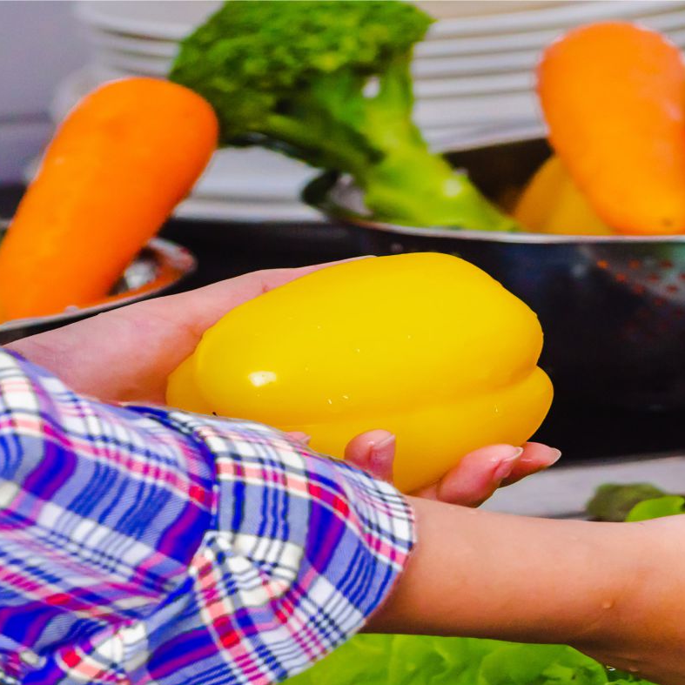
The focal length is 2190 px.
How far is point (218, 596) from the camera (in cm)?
45.0
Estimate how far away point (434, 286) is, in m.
0.559
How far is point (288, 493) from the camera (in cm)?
45.5
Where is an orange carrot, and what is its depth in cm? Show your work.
Position in the image: (103, 194)
Opposite edges: (7, 314), (184, 89)
Apparent size = √((184 - 7)² + (314 - 89)²) = 286 px
Actual size ≈ 9.4 cm
Depth = focal length · actual size / apparent size = 2190 · 9.4 / 286 = 72.0 cm
